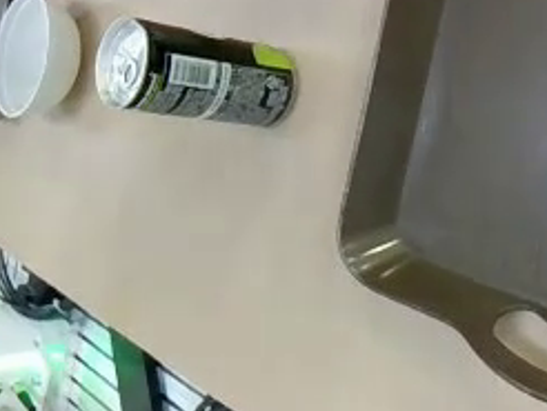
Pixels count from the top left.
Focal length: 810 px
**If you read the photo like a line of Hebrew text, does the can seen at (158,69) come after or before the middle? Answer in JSON.**
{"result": "after"}

**If the can seen at (158,69) must leave the photo by the nearest side, which way does it travel, right or left? Answer in JSON.**
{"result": "left"}

